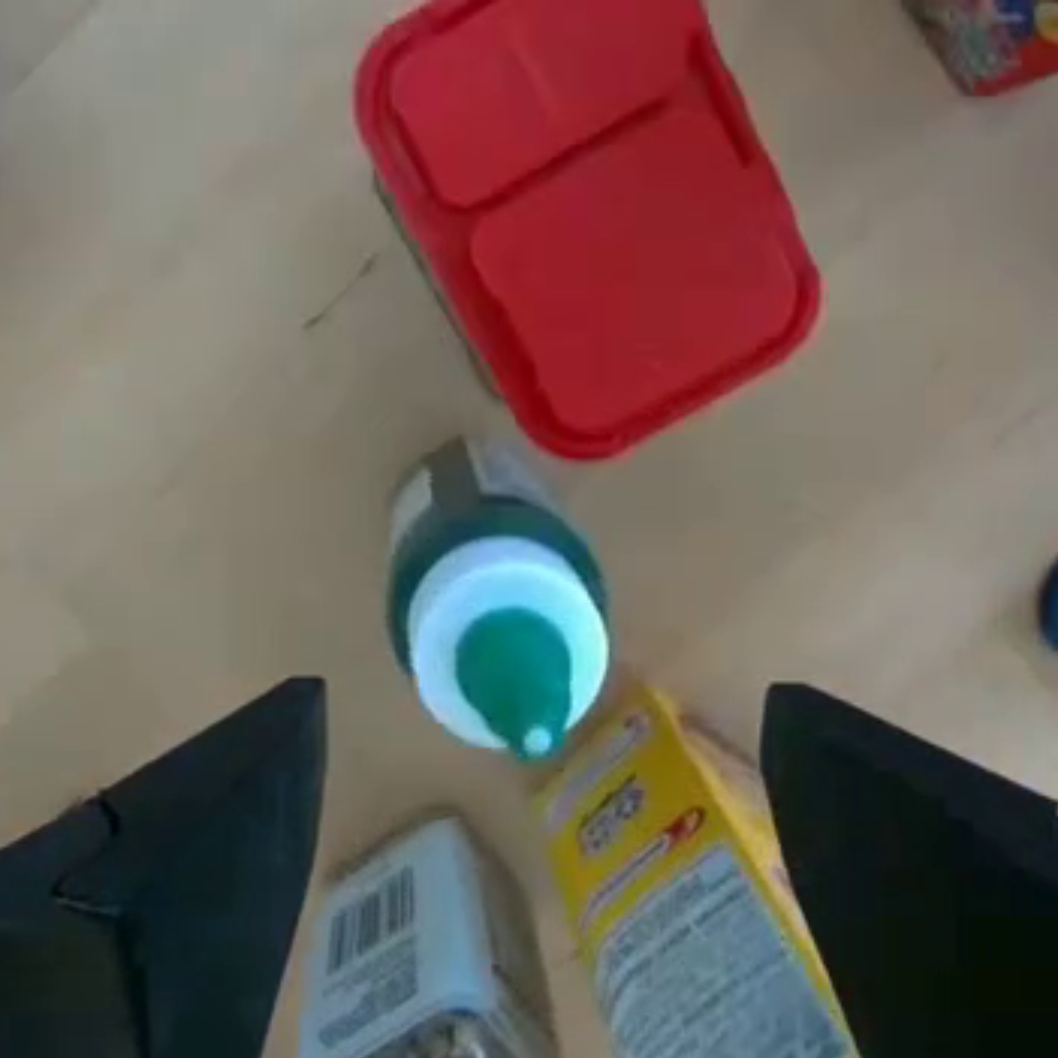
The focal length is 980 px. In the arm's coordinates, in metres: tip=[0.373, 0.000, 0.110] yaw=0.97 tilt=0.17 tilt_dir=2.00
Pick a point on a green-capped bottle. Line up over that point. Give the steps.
Green-capped bottle: at (504, 628)
Spot straight below the gripper: (524, 683)
Error right in the image ≈ -0.002 m
Error up in the image ≈ 0.005 m
Image right, in the arm's axes = (cos(yaw), sin(yaw)) = (cos(0.97), sin(0.97)) = (0.565, 0.825)
Image up, in the arm's axes = (-sin(yaw), cos(yaw)) = (-0.825, 0.565)
Move = error right · image right + error up · image up = -0.002 · (0.565, 0.825) + 0.005 · (-0.825, 0.565) = (-0.005, 0.001) m
Target = tip + move = (0.373, 0.000) + (-0.005, 0.001) = (0.368, 0.001) m
Distance to move = √((-0.005)² + 0.001²) = 0.005 m
Lined up to begin with (within 0.02 m)? 0.005 < 0.02, so yes
